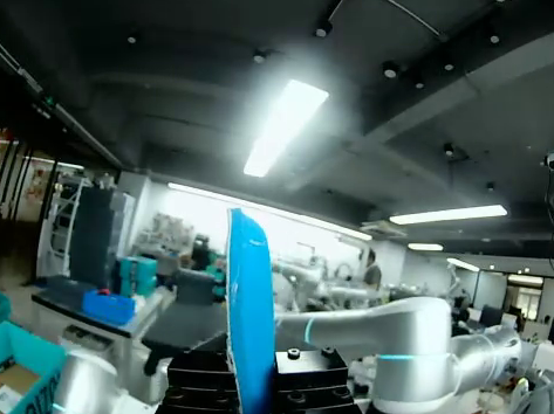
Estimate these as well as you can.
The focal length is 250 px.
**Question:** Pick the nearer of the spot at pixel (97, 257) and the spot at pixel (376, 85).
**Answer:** The spot at pixel (97, 257)

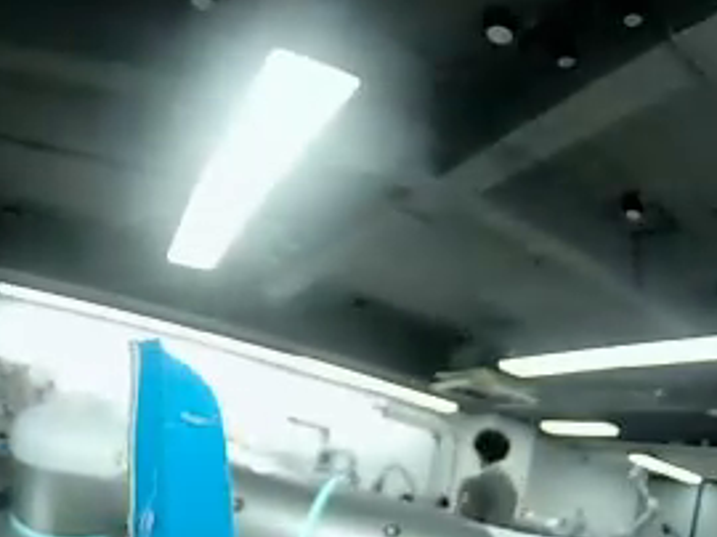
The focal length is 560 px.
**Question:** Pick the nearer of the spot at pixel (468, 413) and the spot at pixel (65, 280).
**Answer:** The spot at pixel (65, 280)

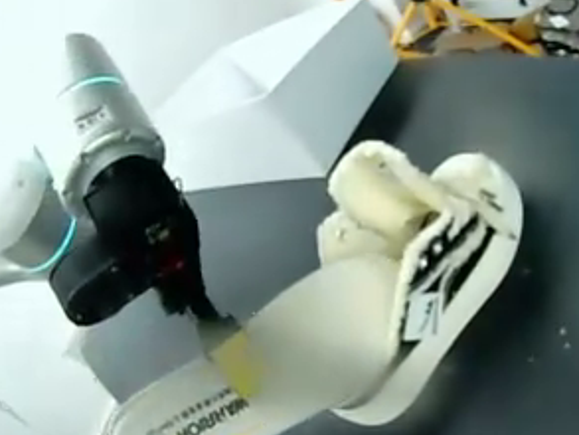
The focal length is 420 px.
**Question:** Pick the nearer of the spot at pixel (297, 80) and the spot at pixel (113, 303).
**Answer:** The spot at pixel (113, 303)

